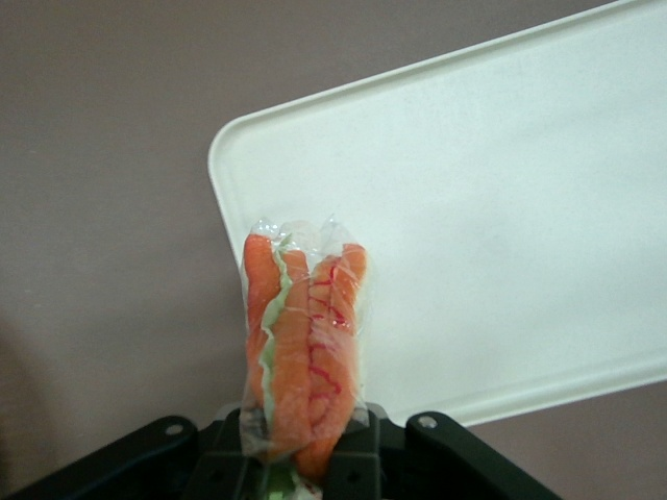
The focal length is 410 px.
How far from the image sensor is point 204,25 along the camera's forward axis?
0.955 ft

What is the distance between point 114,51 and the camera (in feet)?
0.97

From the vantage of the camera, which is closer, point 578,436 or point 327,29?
point 327,29

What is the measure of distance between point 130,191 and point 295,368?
0.25 metres

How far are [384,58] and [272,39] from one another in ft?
0.27

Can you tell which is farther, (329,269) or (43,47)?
(43,47)

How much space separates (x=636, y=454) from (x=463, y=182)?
0.25 metres

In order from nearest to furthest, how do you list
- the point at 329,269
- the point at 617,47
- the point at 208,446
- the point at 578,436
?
1. the point at 208,446
2. the point at 329,269
3. the point at 617,47
4. the point at 578,436

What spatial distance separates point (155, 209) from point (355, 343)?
231 millimetres

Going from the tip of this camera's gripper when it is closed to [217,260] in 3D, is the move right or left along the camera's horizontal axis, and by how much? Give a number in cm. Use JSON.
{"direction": "left", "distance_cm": 8.0}

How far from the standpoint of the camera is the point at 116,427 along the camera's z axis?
0.33 metres

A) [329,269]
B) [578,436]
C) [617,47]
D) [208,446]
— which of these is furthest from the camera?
[578,436]

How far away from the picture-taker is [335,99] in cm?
29.2

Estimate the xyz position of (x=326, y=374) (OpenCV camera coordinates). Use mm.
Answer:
(-3, 35, 118)

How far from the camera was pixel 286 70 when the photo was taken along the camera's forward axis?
292 mm

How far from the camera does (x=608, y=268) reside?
0.979 feet

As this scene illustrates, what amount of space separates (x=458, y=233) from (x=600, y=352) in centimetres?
14.4

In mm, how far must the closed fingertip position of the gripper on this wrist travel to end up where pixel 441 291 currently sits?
171

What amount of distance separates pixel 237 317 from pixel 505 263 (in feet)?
0.69

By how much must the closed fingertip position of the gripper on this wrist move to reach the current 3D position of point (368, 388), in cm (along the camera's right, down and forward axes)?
(3.7, 5.2, 15.3)

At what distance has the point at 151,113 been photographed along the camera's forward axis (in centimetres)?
30.1

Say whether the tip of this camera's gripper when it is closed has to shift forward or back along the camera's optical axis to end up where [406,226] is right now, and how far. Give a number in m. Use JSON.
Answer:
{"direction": "forward", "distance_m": 0.137}

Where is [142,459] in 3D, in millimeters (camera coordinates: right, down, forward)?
(-49, 51, 101)

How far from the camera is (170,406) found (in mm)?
330

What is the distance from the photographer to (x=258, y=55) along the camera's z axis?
0.958 feet

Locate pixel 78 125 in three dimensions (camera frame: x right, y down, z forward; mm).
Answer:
(-195, -99, 304)

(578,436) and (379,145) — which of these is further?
(578,436)
